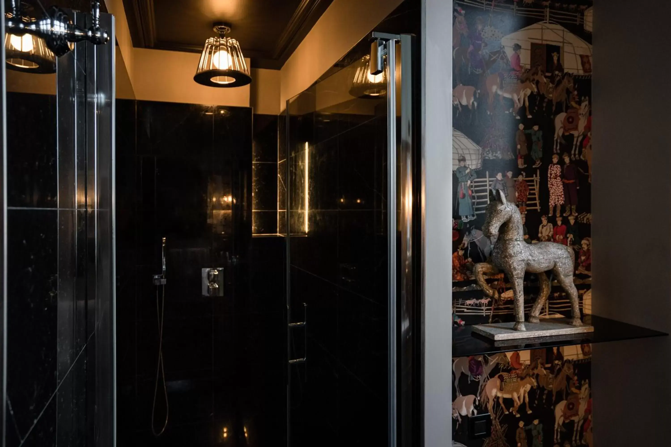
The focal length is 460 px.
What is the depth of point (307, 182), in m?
1.72
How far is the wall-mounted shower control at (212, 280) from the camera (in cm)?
256.8
